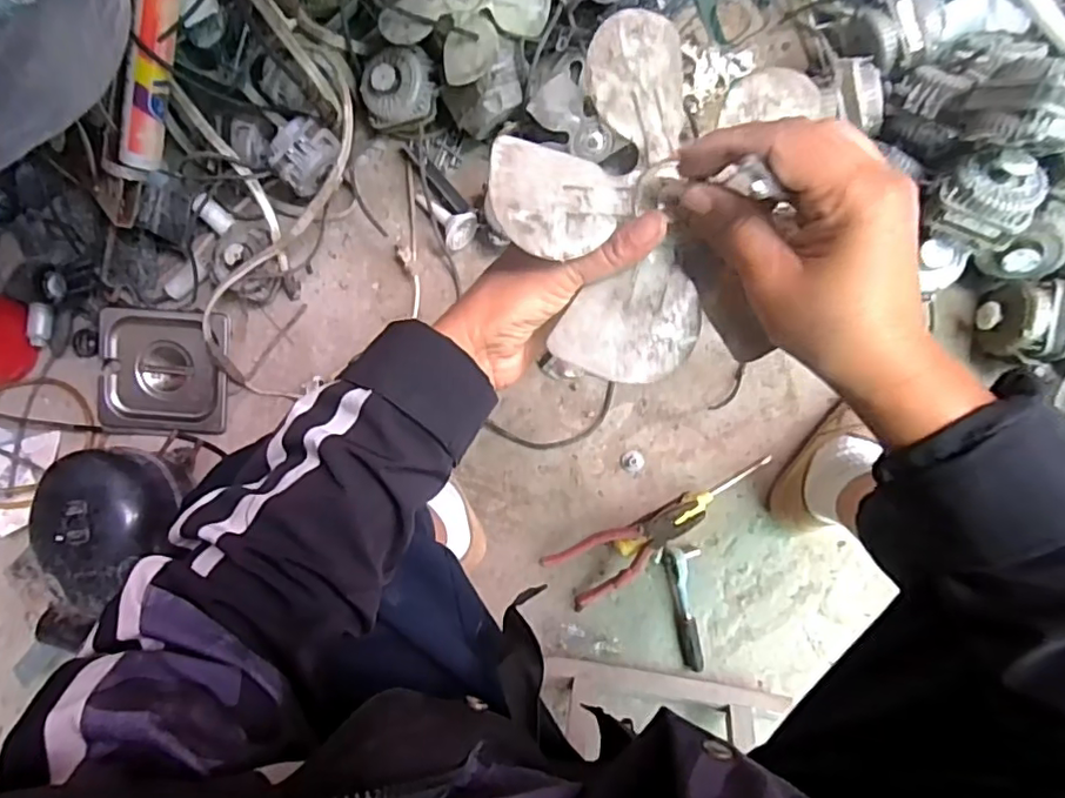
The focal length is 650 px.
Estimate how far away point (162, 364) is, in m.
0.86
